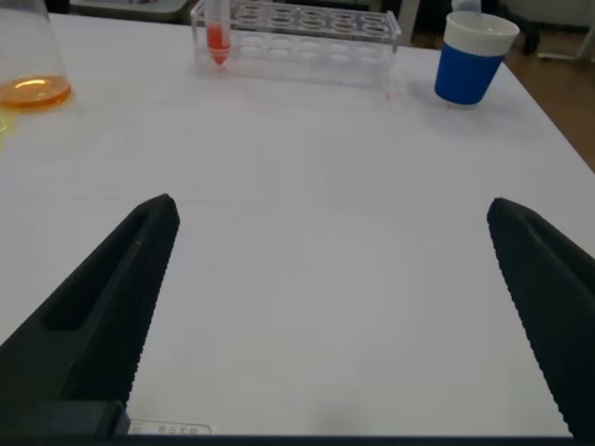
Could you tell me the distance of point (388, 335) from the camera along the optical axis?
25.9 centimetres

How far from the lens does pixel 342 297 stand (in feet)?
0.909

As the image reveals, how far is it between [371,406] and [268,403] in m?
0.058

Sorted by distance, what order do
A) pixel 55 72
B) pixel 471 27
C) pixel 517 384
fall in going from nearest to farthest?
pixel 517 384, pixel 55 72, pixel 471 27

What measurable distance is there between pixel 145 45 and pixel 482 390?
572 mm

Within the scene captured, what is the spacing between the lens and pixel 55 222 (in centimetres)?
30.8

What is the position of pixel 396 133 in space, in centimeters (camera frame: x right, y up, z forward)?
(10.7, 9.8, 43.7)

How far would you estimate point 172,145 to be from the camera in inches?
15.44

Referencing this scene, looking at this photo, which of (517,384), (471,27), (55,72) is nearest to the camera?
(517,384)

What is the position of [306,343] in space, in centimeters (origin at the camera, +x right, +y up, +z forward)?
(0.6, -7.6, 25.0)

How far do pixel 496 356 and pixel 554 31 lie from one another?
12.646 feet

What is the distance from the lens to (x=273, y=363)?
24.0 cm

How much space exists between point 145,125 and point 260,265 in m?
0.220

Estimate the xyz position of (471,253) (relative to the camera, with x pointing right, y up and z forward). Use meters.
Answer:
(0.138, -0.024, 0.316)

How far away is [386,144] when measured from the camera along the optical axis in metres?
0.419

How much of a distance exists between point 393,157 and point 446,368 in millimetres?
222

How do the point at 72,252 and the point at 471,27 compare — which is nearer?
the point at 72,252

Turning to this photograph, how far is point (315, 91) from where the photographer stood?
494mm

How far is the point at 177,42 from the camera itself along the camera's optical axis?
57.4 centimetres

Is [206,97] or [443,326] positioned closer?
[443,326]

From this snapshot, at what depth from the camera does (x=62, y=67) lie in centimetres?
42.8

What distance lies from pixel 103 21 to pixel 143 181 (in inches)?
15.93
